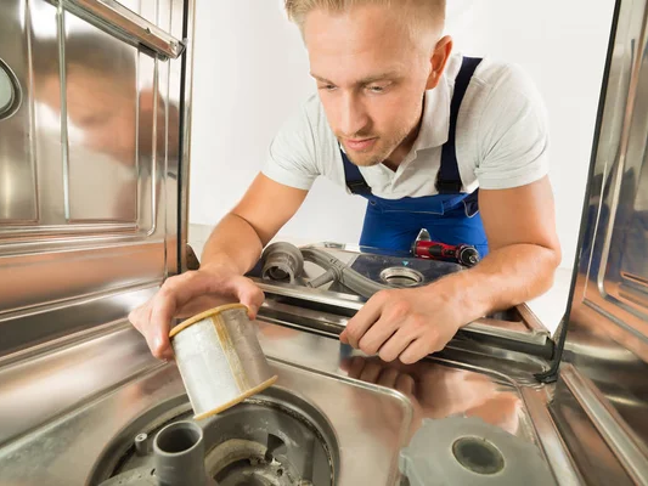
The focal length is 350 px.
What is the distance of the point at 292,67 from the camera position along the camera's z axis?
6.29 feet

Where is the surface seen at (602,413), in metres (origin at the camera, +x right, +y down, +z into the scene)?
(0.26, 0.16, 0.33)

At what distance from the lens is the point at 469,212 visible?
1300 mm

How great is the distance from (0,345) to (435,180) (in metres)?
0.98

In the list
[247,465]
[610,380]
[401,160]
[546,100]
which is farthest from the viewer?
[546,100]

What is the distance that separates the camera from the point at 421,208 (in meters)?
1.23

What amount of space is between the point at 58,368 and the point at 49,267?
14 cm

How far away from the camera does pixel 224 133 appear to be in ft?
6.96

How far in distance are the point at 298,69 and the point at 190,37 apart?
1.46 m

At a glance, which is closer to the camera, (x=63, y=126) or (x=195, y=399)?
(x=195, y=399)

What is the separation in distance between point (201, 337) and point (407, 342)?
11.1 inches

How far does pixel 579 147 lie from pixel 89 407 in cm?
214

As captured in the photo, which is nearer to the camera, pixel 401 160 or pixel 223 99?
pixel 401 160

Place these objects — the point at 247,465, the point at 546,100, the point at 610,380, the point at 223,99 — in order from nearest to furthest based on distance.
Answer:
1. the point at 610,380
2. the point at 247,465
3. the point at 546,100
4. the point at 223,99

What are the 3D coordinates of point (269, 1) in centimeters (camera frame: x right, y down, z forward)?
(-29, -126, 181)

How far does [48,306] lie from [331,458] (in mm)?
440

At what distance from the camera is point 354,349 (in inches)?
20.8

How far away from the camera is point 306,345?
1.74 feet

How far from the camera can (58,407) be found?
0.39 metres

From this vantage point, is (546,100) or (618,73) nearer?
(618,73)

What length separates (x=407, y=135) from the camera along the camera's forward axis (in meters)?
0.90

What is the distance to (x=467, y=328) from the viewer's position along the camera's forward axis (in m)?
0.54

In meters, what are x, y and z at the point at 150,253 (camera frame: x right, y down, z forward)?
(-0.32, 0.02, 0.63)
